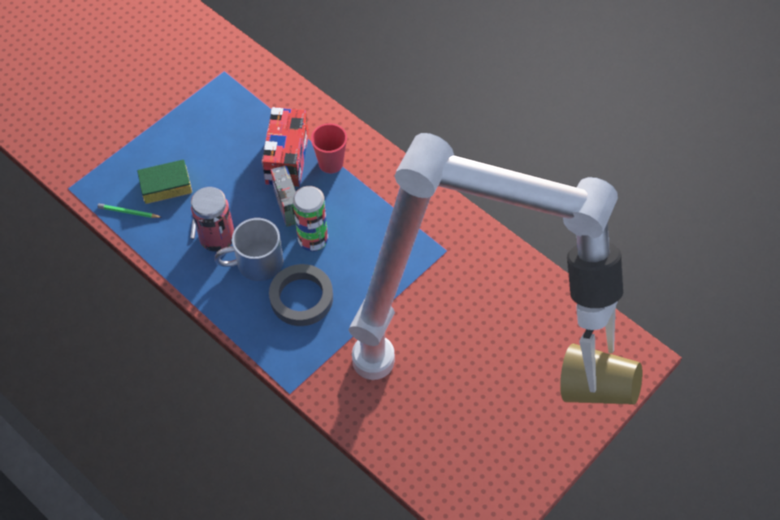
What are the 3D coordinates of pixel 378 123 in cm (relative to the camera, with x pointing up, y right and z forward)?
(38.3, -3.3, 331.0)

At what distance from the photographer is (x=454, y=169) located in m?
1.42

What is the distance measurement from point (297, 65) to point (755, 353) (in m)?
1.50

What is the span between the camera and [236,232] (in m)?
2.02

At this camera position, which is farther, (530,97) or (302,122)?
(530,97)

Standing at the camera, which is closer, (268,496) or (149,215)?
(149,215)

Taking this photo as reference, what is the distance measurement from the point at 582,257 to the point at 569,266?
22mm

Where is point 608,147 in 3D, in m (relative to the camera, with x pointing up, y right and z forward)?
(0.312, 0.606, 3.263)

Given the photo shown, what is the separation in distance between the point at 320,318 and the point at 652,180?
1493mm

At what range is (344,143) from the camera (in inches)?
82.88

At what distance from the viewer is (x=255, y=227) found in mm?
2047

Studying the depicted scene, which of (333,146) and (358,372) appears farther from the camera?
(333,146)

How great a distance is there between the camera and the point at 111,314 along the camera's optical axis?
300.5cm

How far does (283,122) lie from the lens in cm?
213.8

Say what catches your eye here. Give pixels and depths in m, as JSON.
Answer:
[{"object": "mug", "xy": [255, 250], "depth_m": 2.079}]

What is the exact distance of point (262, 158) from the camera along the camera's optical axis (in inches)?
82.60

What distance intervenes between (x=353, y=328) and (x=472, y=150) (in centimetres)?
151.6

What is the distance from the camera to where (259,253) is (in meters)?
2.08
